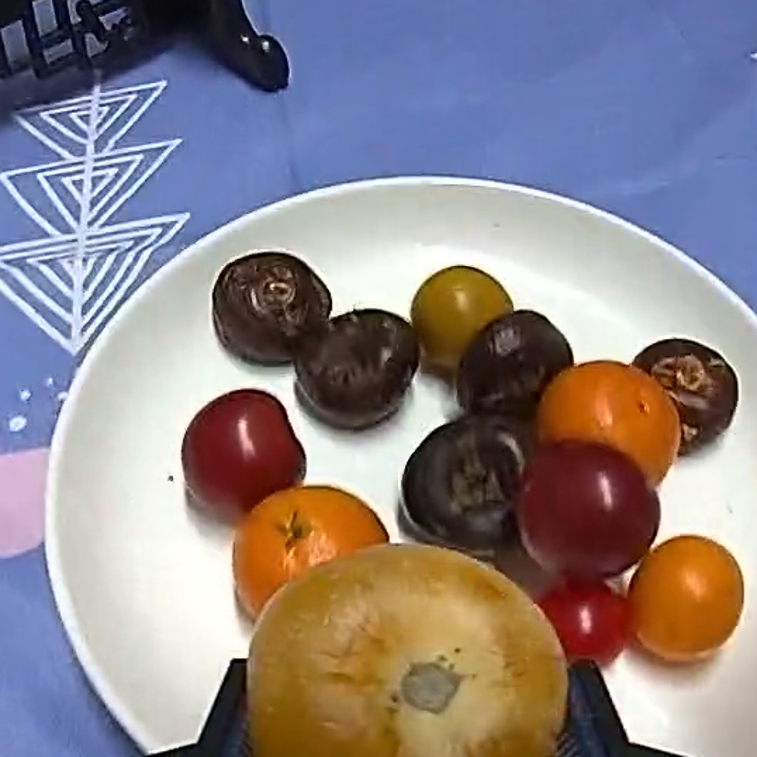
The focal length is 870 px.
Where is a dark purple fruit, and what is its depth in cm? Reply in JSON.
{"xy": [268, 297], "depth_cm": 29.1}
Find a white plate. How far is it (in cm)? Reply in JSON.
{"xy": [142, 577], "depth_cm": 25.2}
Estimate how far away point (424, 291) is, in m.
0.29
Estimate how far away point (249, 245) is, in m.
0.31
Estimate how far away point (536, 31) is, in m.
0.46
